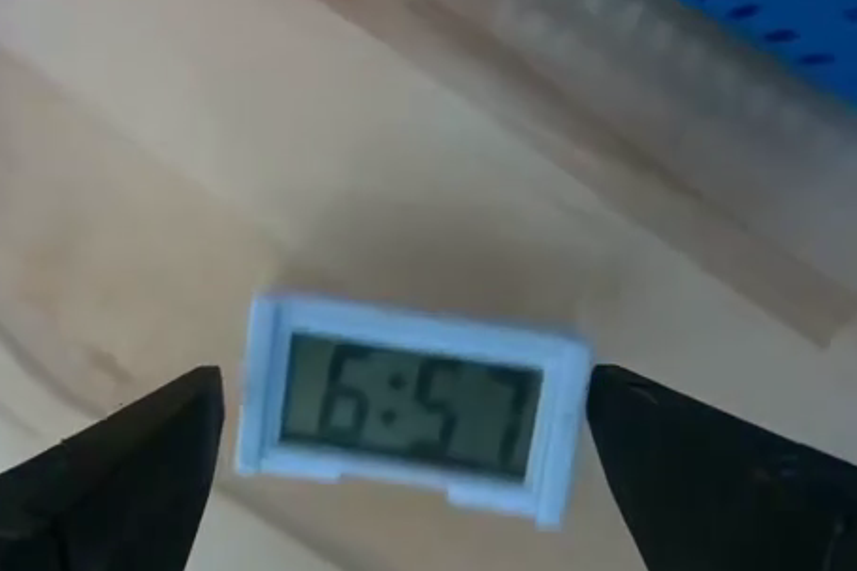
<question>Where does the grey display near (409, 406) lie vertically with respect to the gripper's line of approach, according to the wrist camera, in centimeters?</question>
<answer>down: 0.4</answer>
